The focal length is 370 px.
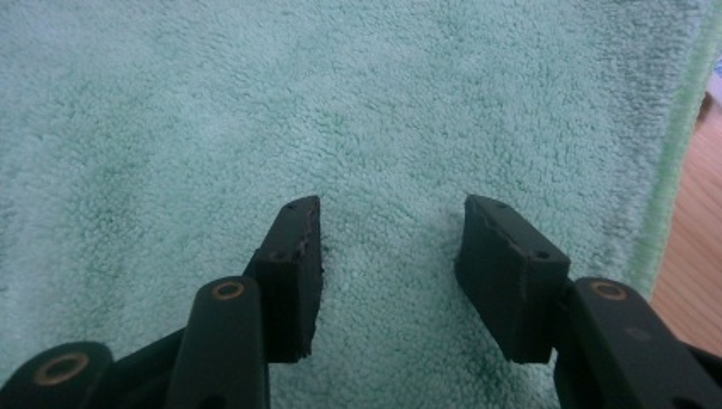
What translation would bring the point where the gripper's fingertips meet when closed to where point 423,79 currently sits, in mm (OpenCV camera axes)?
(11, -46, 5)

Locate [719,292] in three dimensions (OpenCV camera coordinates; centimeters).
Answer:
(10.3, 2.5, 10.6)

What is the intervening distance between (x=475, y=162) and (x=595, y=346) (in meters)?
0.06

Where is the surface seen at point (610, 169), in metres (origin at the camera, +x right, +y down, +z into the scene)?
(0.068, -0.009, 0.100)

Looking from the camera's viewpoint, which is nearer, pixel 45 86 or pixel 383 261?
pixel 383 261

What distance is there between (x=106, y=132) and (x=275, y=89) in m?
0.05

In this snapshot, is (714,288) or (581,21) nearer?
(714,288)

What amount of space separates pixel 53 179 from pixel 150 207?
0.103 feet

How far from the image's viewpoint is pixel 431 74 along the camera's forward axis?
11.8cm

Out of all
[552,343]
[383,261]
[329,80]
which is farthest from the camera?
[329,80]

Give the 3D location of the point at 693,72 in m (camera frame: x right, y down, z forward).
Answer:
(0.099, -0.039, 0.109)

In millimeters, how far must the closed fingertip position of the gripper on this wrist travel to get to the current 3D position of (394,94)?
40

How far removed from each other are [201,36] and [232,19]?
1.6 cm

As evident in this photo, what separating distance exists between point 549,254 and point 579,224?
0.04 metres

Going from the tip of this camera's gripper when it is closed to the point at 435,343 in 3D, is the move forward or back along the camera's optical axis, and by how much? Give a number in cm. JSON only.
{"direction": "back", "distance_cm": 2.7}

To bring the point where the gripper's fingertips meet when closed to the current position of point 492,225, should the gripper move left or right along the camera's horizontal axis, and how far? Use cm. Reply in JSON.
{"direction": "right", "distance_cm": 1.9}

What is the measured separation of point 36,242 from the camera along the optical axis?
96 mm

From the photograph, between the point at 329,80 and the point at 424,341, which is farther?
the point at 329,80

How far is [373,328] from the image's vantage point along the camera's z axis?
87 millimetres

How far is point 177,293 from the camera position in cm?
9.2

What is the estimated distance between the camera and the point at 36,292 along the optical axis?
0.09 m

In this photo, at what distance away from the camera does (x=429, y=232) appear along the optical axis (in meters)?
0.09

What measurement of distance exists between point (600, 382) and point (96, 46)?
17.4cm

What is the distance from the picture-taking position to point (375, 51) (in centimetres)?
12.4

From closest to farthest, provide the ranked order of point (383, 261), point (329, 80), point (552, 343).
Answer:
point (552, 343) < point (383, 261) < point (329, 80)

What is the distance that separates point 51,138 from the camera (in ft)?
0.37

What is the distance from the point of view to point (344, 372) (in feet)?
0.27
